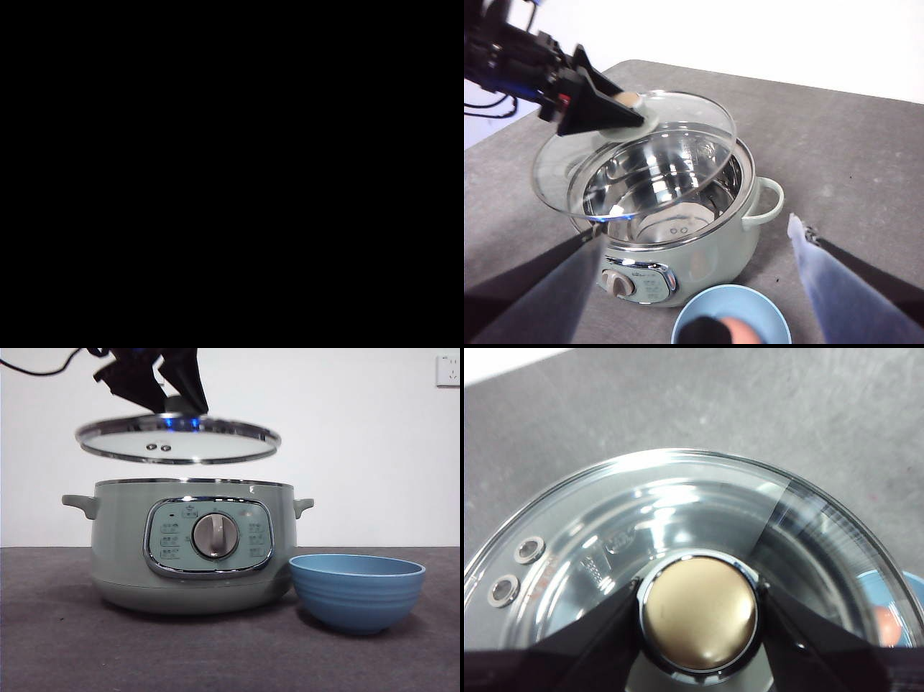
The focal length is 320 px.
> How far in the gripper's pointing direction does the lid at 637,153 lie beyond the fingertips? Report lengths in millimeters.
339
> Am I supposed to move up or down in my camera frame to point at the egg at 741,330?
down
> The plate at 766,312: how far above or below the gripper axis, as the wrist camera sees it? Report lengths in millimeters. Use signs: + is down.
+204
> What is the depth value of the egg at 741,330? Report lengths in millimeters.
372
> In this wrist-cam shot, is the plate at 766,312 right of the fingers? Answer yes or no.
Yes.
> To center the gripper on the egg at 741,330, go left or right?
right
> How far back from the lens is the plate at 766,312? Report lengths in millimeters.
360
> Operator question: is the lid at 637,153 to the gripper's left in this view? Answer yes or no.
Yes.
